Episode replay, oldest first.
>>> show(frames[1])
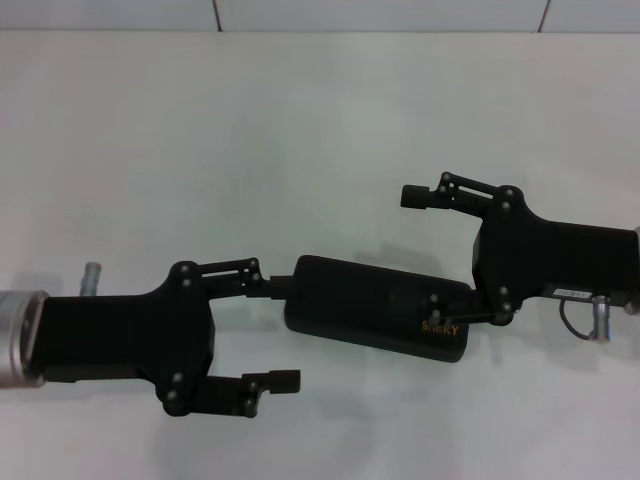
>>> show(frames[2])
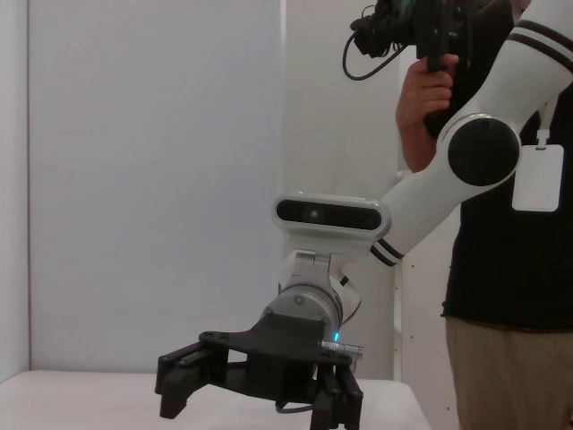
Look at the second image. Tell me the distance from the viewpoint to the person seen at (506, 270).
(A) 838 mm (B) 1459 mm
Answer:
A
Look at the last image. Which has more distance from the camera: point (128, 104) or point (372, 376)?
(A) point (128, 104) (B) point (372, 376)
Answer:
B
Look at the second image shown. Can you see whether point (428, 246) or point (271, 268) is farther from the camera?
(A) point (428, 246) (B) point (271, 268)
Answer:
A
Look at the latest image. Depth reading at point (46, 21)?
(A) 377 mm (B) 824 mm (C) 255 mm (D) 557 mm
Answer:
B
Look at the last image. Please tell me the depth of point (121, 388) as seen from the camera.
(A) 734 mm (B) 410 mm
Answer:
A
